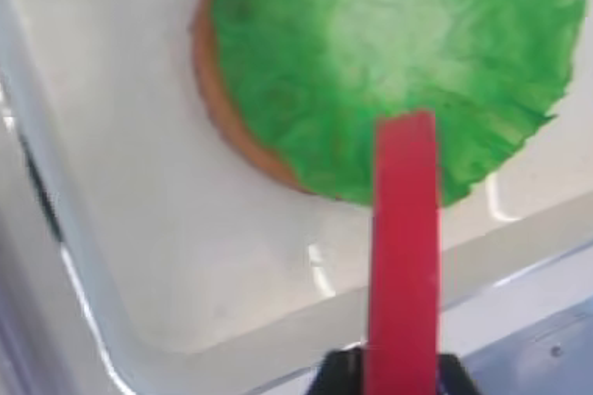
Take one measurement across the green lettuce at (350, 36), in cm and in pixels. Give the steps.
Actual size ≈ 12.3 cm
Endpoints: (192, 36), (579, 36)
Apparent size = 579 − 192 = 387 px
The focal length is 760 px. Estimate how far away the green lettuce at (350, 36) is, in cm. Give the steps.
Distance from the camera = focal length × actual size / apparent size = 760 × 12.3 / 387 = 24.2 cm
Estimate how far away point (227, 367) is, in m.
0.24
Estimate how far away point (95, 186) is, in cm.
22.8
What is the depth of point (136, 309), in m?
0.24
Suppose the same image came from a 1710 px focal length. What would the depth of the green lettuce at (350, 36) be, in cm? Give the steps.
Distance from the camera = focal length × actual size / apparent size = 1710 × 12.3 / 387 = 54.3 cm
